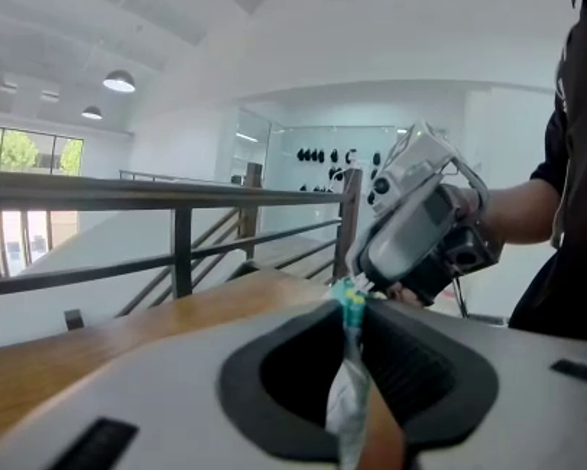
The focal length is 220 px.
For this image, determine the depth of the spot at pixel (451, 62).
From where the picture was taken, the spot at pixel (451, 62) is about 123.9 cm away.
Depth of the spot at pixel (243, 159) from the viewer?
Seen from the camera, the spot at pixel (243, 159) lies at a depth of 424.6 cm.
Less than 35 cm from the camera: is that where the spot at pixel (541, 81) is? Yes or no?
no
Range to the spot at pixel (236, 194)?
From where the picture was taken, the spot at pixel (236, 194) is about 85.9 cm away.
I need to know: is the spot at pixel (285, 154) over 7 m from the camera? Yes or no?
no
